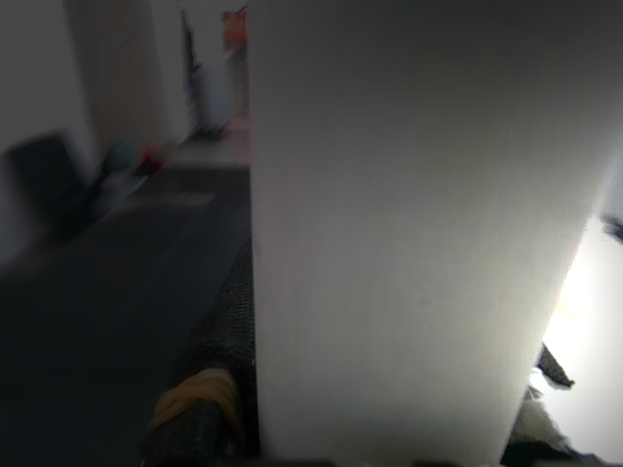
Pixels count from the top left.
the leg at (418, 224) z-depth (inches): 1.9
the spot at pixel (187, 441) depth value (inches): 2.5
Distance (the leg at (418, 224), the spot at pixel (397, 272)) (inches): 0.3
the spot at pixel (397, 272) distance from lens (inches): 2.0
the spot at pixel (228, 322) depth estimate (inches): 2.6
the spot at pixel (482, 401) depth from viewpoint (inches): 2.4
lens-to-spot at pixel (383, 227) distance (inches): 1.9
